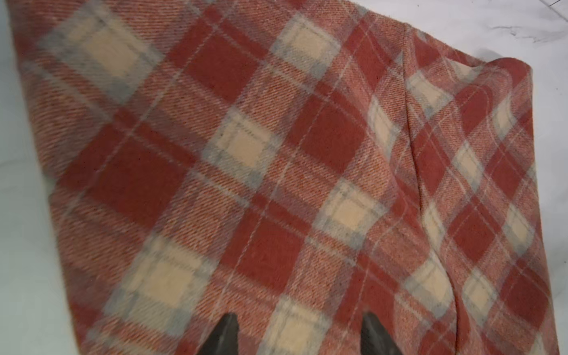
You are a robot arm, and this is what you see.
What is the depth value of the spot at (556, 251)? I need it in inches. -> 14.7 in
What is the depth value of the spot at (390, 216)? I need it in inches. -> 8.9 in
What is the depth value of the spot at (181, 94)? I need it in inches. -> 7.0 in
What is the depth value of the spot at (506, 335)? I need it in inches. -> 10.8 in
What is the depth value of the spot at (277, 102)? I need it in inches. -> 8.0 in
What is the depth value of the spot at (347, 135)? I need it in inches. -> 8.5 in
